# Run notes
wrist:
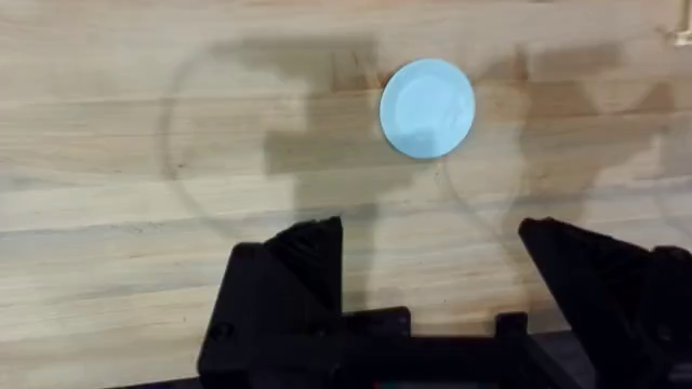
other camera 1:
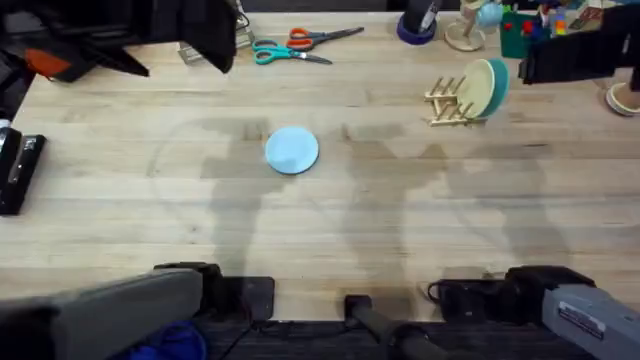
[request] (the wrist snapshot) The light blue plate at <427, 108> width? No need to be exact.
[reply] 0.12 m.
